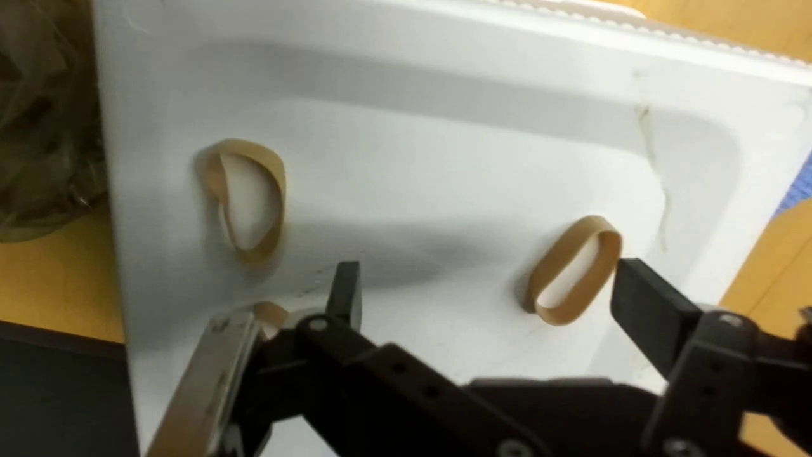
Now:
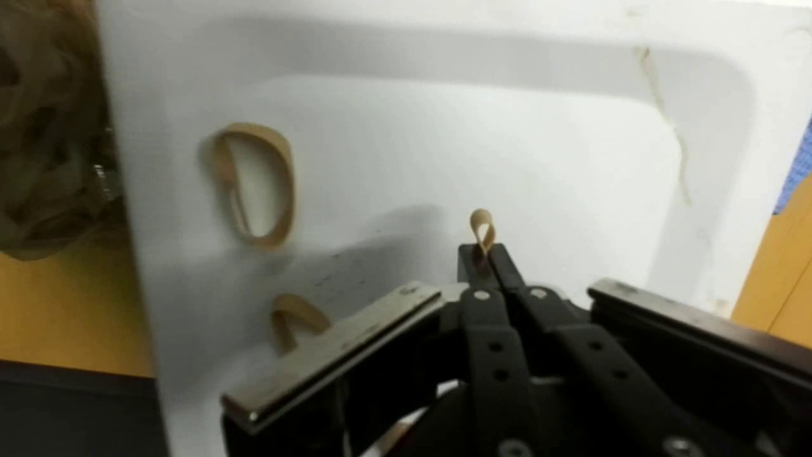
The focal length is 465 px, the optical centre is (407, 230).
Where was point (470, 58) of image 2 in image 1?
[473, 100]
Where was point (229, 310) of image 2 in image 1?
[212, 313]
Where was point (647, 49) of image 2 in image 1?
[646, 109]
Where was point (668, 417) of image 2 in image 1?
on the gripper
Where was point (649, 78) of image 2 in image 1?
[644, 135]
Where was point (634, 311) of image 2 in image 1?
on the gripper
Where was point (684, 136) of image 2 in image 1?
[670, 192]
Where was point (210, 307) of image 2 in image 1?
[193, 309]
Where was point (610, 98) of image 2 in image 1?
[605, 150]
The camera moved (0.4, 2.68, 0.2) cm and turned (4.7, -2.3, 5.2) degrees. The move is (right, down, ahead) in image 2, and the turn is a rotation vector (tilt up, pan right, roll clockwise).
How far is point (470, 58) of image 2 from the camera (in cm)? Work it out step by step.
Same point in image 1: (473, 100)
Lens distortion: small
Corrected for the turn = (473, 100) rotated by (-4.7, 2.3, -5.2) degrees = (480, 133)
Disparity in y = 133 − 58 = 75 px
Pixels from centre = 133 − 230 = -97 px
Depth = (focal length × move down − pixels from centre × move ahead) ÷ disparity = (465 × 2.68 − (-97) × 0.2) ÷ 75 = (1246.2 − (-19.4)) ÷ 75 = 1265.6 ÷ 75 = 16.9 cm
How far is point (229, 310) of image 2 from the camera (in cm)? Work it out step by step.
Same point in image 1: (212, 313)
Lens distortion: small
Corrected for the turn = (212, 313) rotated by (-4.7, 2.3, -5.2) degrees = (240, 368)
Disparity in y = 368 − 310 = 58 px
Pixels from centre = 368 − 230 = 138 px
Depth = (focal length × move down − pixels from centre × move ahead) ÷ disparity = (465 × 2.68 − 138 × 0.2) ÷ 58 = (1246.2 − 27.6) ÷ 58 = 1218.6 ÷ 58 = 21.0 cm
